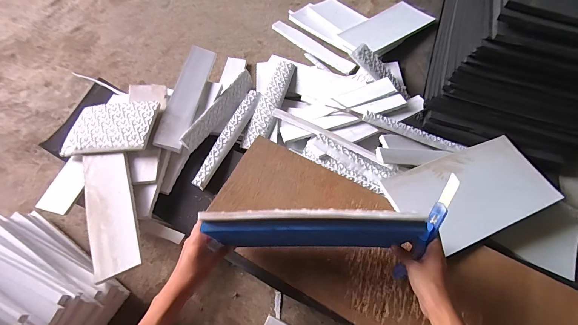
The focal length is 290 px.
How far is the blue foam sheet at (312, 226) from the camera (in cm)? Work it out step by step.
Edge pixels: (201, 227), (425, 229)
Real size ≈ 32.1 cm
Size in the image = sqrt((425 - 201)^2 + (229 - 227)^2) = 224 px
Distance from the camera = focal length * real size / size in the image = 290 * 32.1 / 224 = 41.6 cm
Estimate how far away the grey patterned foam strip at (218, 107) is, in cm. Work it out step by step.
Edge pixels: (252, 80), (186, 148)
Real size ≈ 21.9 cm
Size in the image = sqrt((252 - 186)^2 + (148 - 80)^2) = 95 px
Distance from the camera = focal length * real size / size in the image = 290 * 21.9 / 95 = 66.9 cm
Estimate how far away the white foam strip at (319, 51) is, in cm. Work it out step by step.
Edge pixels: (273, 24), (352, 71)
Real size ≈ 26.5 cm
Size in the image = sqrt((352 - 273)^2 + (71 - 24)^2) = 92 px
Distance from the camera = focal length * real size / size in the image = 290 * 26.5 / 92 = 83.5 cm
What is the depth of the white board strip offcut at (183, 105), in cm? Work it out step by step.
Edge pixels: (204, 48), (165, 149)
Real size ≈ 23.5 cm
Size in the image = sqrt((204 - 165)^2 + (149 - 48)^2) = 108 px
Distance from the camera = focal length * real size / size in the image = 290 * 23.5 / 108 = 63.1 cm
